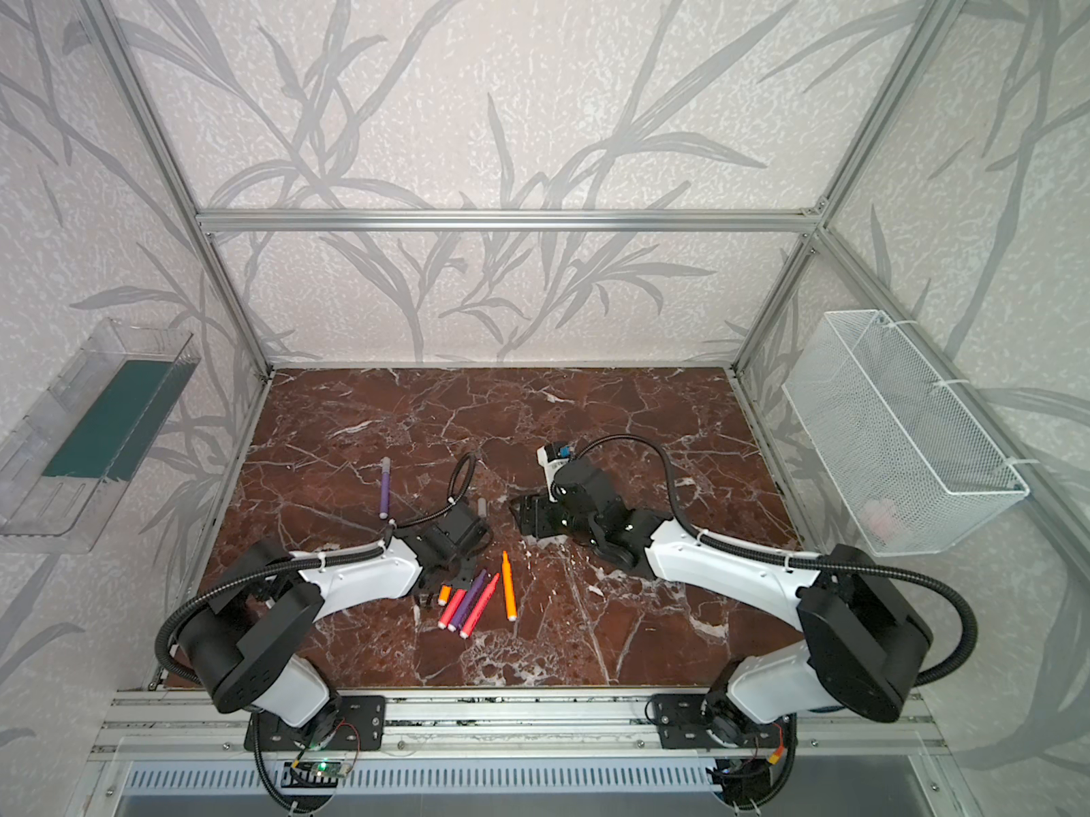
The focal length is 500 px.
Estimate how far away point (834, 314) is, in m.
0.81
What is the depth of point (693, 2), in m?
0.73
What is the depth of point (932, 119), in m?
0.76
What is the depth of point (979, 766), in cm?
68.7
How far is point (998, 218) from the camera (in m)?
0.67
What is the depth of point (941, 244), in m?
0.75
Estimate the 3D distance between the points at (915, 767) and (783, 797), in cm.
20.8
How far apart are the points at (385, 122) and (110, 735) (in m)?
1.05
